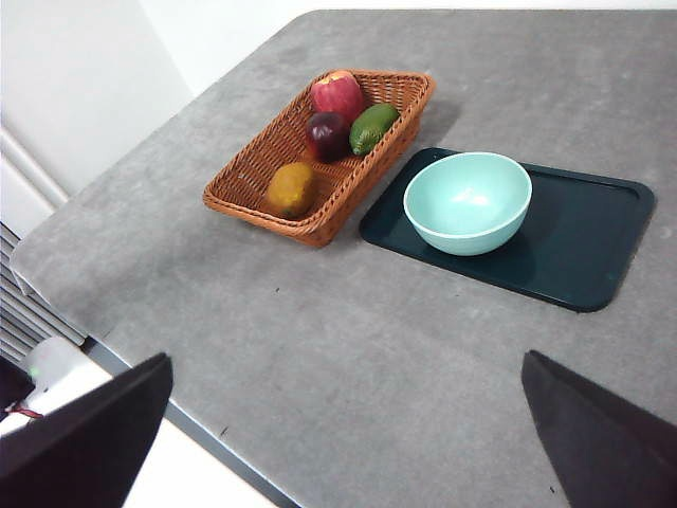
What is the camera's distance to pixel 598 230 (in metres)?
0.455

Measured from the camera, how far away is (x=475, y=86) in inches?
26.53

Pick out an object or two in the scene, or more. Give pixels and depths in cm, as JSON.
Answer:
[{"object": "yellow-brown fruit", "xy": [291, 187], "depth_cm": 54.6}, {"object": "green fruit", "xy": [372, 126], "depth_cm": 57.9}, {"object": "red apple", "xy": [340, 95], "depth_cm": 62.8}, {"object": "dark red-purple fruit", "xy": [326, 134], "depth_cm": 59.5}, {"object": "wicker basket", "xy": [254, 170], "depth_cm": 62.5}, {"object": "bowl", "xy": [467, 203], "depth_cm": 50.8}]

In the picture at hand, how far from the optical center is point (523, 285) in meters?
0.438

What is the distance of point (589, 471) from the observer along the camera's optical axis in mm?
94

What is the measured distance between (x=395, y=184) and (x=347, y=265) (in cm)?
12.8

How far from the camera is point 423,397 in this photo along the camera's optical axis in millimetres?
398

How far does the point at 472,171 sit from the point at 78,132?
130.6cm

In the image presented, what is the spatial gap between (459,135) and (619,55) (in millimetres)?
238

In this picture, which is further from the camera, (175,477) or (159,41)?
(159,41)

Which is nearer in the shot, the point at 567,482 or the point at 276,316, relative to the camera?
the point at 567,482

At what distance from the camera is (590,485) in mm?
94

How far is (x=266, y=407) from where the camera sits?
1.424 feet

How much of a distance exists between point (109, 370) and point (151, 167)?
1.249 feet

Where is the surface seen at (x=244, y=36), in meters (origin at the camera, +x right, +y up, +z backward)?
(-0.259, 0.549, -1.218)

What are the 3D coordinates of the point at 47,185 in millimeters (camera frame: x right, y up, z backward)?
(-861, 192, -1377)

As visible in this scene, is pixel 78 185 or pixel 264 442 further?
pixel 78 185

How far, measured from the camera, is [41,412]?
1.654 ft
